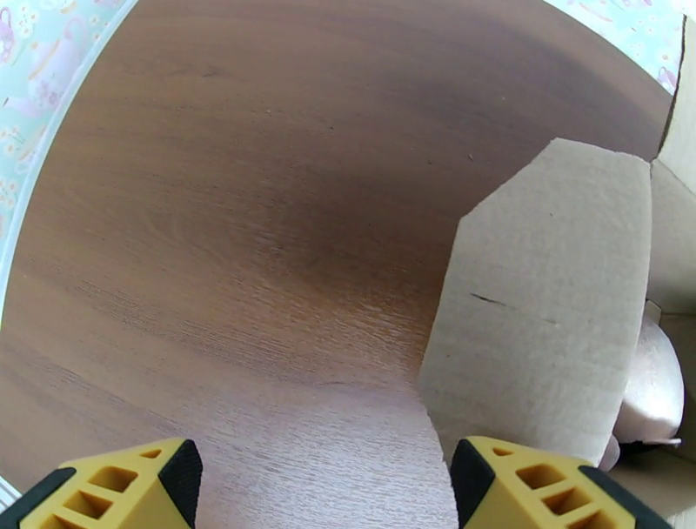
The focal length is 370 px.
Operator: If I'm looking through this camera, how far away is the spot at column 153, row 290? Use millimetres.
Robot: 232 millimetres, roughly.
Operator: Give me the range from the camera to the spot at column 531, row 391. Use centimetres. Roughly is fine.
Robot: Roughly 9 centimetres from the viewpoint.
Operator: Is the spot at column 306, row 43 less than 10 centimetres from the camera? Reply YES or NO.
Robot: NO
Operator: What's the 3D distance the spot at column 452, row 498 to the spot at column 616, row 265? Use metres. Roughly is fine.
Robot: Straight line: 0.22 metres.
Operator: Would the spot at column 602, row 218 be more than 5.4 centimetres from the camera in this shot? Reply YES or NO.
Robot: YES
